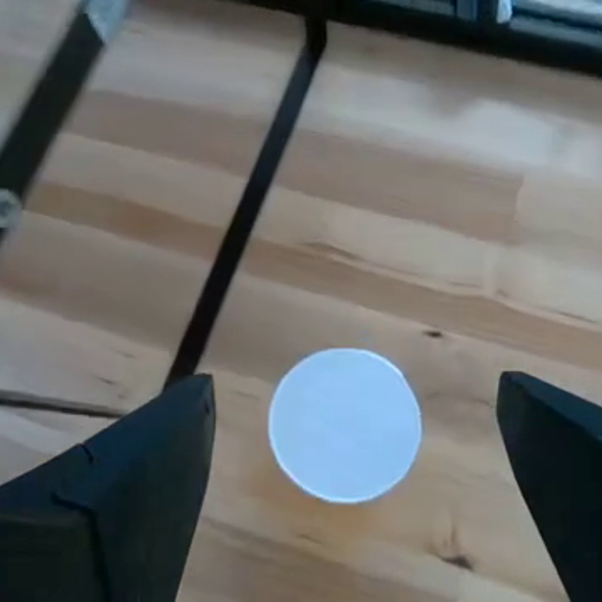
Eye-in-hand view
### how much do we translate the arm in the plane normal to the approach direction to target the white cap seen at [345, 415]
left by 0.0 inches, then down by 1.1 inches

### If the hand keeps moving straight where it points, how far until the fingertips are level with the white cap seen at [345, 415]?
1.5 inches

